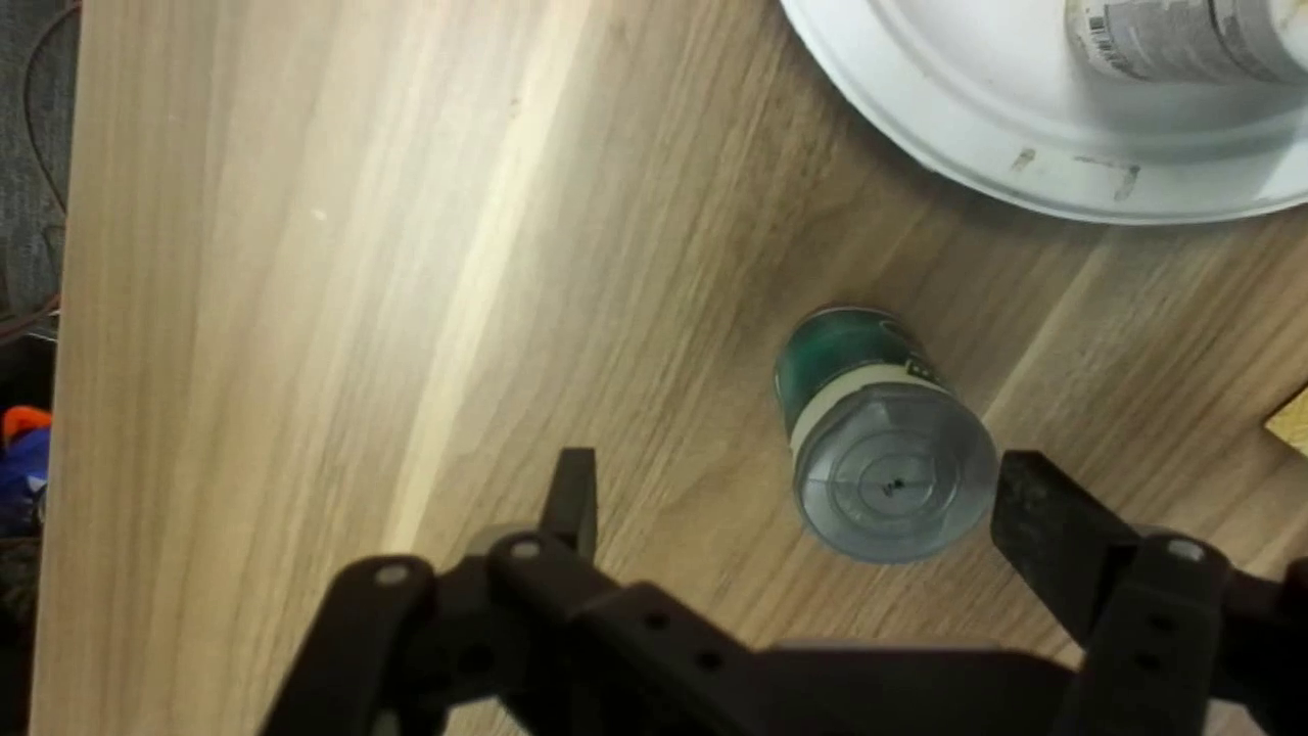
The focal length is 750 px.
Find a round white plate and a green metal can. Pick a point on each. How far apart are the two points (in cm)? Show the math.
Round white plate: at (1096, 149), depth ~ 18.4 cm
Green metal can: at (892, 448), depth ~ 16.5 cm
Gap in the image plane ~ 9.1 cm
Depth gap = 18.4 - 16.5 = 1.9 cm
Straight-line distance = sqrt(gap in the image plane**2 + depth gap**2) = sqrt(9.1**2 + 1.9**2) = 9.3 cm
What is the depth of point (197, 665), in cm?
29.8
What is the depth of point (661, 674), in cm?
8.3
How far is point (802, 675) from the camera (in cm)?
8.6
